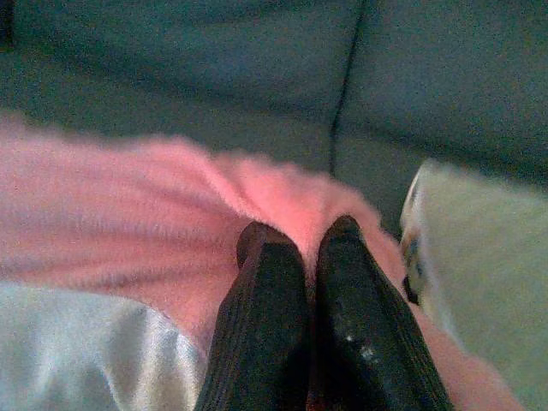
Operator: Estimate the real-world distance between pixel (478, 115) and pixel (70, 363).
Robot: It comes to 48 cm.
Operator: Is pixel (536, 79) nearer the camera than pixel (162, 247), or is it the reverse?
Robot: Pixel (162, 247).
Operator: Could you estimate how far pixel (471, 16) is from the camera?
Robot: The depth is 42 cm.
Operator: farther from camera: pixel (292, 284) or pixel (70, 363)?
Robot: Pixel (70, 363) is farther.
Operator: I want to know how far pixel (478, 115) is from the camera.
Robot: Estimated at 43 cm.
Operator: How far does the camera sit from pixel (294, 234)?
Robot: I'd estimate 8 cm.
